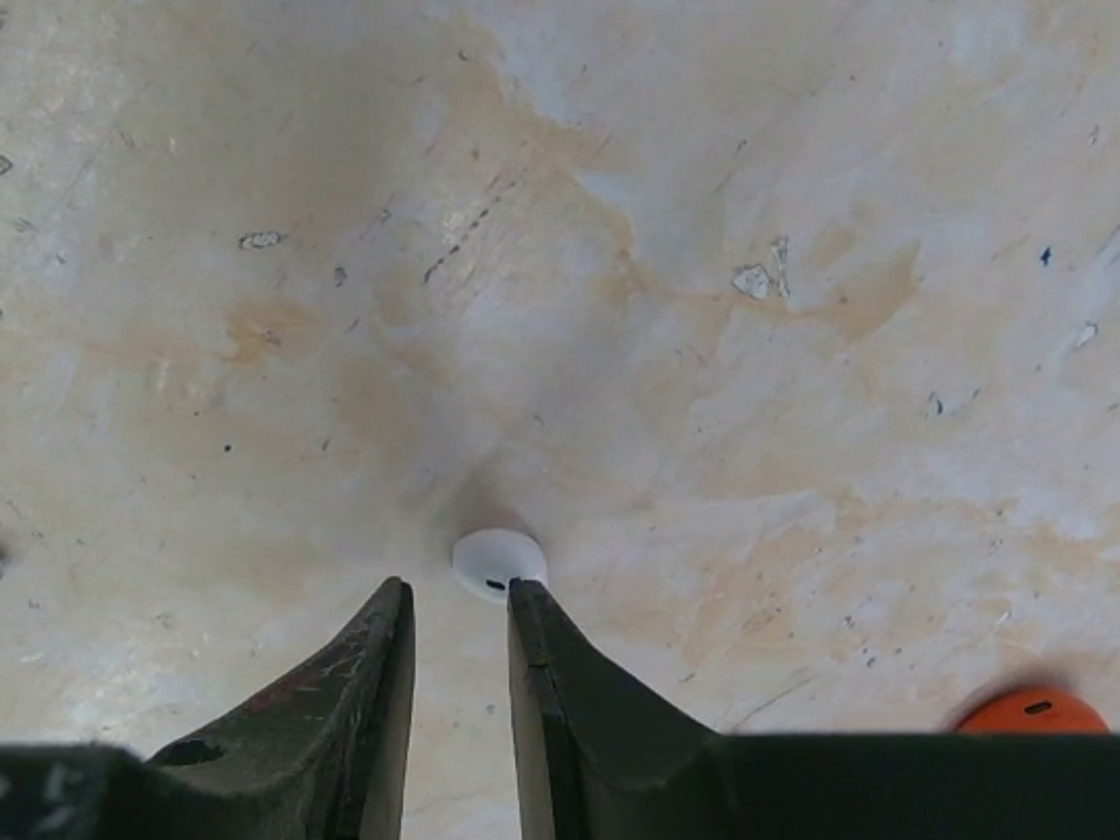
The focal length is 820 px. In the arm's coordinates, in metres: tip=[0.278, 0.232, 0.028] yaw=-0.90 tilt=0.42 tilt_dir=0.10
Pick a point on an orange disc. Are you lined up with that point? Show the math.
Orange disc: pixel (1042, 707)
Going straight down, the gripper lands at: (449, 547)
Gap right in the image ≈ 0.172 m
Gap up in the image ≈ -0.076 m
Image right, in the arm's axes = (cos(yaw), sin(yaw)) = (cos(-0.90), sin(-0.90)) = (0.622, -0.783)
Image up, in the arm's axes = (-sin(yaw), cos(yaw)) = (0.783, 0.622)
Move = gap right × image right + gap up × image up = 0.172 × (0.622, -0.783) + (-0.076) × (0.783, 0.622) = (0.047, -0.182) m
New position = tip + move = (0.278, 0.232) + (0.047, -0.182) = (0.325, 0.050) m
Length of the move = √(0.047² + (-0.182)²) = 0.188 m
Lined up (within 0.02 m)? 0.188 ≥ 0.02, so no
